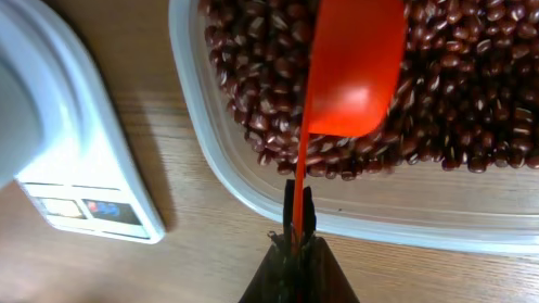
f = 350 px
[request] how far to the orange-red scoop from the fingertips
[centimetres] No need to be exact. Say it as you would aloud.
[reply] seven centimetres
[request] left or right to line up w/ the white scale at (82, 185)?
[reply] left
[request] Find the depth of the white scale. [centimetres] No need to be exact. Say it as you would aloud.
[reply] thirty centimetres
